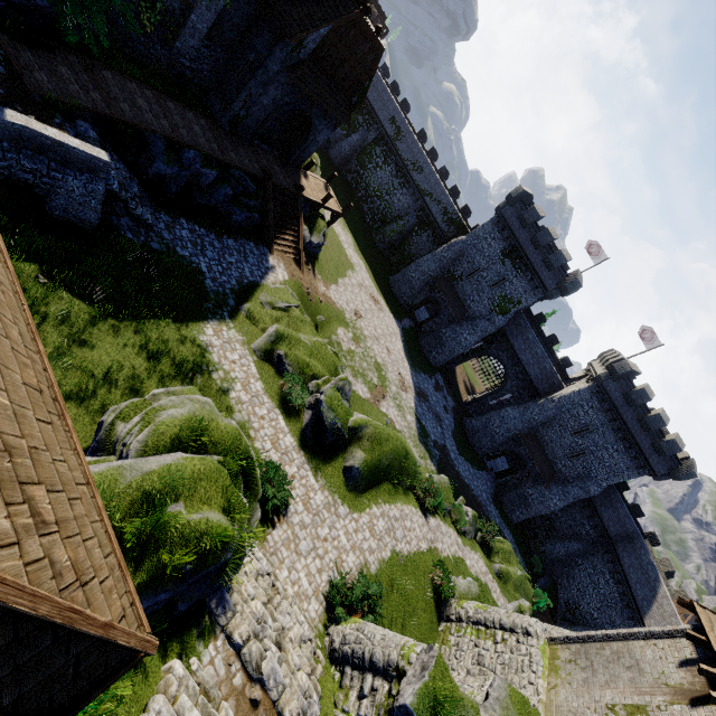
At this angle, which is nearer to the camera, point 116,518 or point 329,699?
point 116,518

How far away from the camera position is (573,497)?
37.2 meters

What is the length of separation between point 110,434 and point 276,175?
1951 cm

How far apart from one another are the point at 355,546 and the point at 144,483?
1058cm

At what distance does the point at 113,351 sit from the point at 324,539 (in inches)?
413

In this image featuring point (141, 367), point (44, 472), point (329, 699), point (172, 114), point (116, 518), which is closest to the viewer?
point (44, 472)

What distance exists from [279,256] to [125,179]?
9341 millimetres

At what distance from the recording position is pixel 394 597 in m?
15.6

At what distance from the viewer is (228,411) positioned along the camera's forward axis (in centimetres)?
1420

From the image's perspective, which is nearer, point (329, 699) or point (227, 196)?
point (329, 699)

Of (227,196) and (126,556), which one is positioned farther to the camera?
(227,196)

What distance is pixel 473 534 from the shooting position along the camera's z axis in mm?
26969

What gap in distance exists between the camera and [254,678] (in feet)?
27.9

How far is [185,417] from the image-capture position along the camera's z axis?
10.0 meters

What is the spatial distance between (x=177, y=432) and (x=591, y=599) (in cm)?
4317

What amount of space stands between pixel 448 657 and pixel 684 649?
862cm

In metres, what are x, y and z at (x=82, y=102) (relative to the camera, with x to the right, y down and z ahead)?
(-10.26, -9.51, 13.32)

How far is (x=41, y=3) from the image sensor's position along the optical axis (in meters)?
12.1

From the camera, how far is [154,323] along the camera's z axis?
13828mm

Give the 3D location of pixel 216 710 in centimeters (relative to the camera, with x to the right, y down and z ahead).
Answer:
(-297, 741, 751)

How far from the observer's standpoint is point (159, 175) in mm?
16141

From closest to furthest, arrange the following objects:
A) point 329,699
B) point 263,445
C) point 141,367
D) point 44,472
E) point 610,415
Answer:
1. point 44,472
2. point 329,699
3. point 141,367
4. point 263,445
5. point 610,415

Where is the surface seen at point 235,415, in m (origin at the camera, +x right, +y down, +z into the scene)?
(-4.90, 2.30, 14.31)
